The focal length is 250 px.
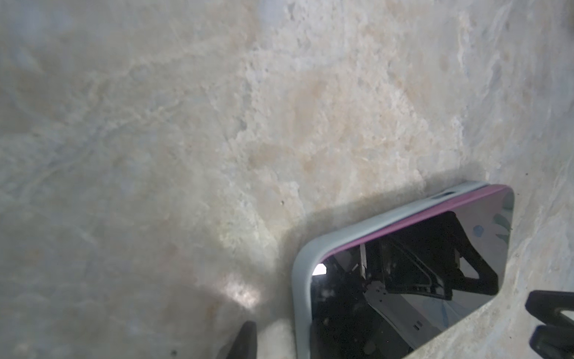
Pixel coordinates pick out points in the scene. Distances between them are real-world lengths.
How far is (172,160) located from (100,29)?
0.04 m

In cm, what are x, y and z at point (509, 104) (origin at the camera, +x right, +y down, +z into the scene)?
(15.3, -4.8, 17.8)

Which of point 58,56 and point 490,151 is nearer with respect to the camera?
point 58,56

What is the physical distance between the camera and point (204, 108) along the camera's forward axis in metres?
0.08

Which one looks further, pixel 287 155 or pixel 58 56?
pixel 287 155

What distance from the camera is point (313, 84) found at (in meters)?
0.10

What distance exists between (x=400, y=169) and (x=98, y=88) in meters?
0.13

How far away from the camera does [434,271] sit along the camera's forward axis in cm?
12.2

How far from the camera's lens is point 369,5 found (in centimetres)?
10.8

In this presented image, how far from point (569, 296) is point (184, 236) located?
0.726 ft

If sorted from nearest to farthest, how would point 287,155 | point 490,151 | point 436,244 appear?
point 287,155
point 436,244
point 490,151

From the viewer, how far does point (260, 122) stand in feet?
0.29

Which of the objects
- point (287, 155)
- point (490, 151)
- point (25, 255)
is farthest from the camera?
point (490, 151)

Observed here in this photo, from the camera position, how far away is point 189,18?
75 mm

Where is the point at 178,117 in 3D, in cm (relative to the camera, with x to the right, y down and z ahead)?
(-3.3, -1.7, 7.6)

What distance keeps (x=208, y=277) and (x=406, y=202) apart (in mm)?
106

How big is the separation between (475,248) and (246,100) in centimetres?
13.9

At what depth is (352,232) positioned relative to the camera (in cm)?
10.2

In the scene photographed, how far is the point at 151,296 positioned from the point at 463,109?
180 millimetres

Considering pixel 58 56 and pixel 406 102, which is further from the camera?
pixel 406 102

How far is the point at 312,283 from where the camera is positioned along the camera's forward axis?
0.302 ft

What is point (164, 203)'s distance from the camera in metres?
0.08

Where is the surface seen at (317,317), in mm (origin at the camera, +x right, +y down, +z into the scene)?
(12, 50, 94)
